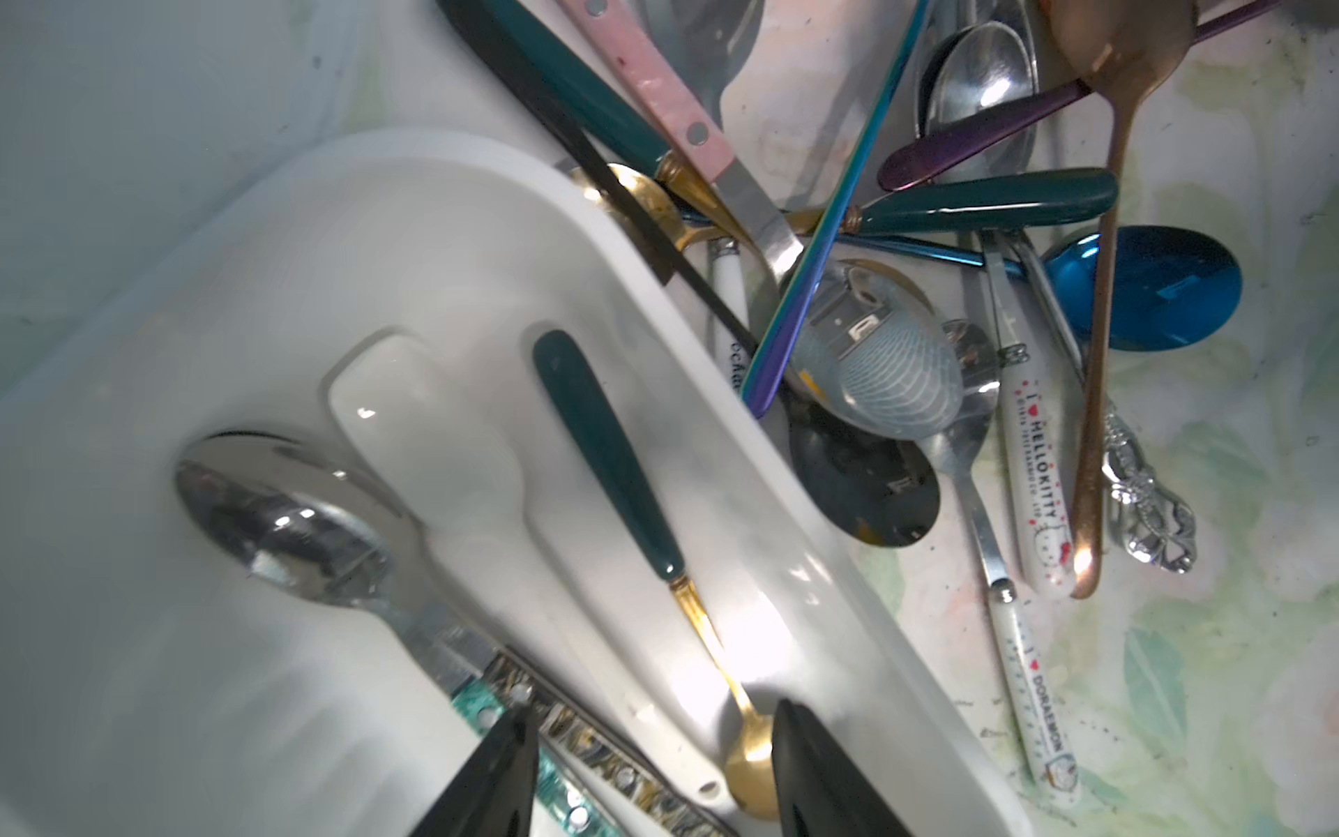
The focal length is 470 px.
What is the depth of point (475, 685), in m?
0.153
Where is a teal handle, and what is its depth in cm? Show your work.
Location: (569, 381)
Opposite edges: (544, 334), (672, 579)
Size in the image = sqrt((672 - 544)**2 + (579 - 334)**2) = 276 px
Actual size ~ 8.7 cm
Distance from the camera = focal length * actual size / size in the image = 470 * 8.7 / 276 = 14.8 cm
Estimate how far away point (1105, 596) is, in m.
0.180
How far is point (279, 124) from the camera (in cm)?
14.3
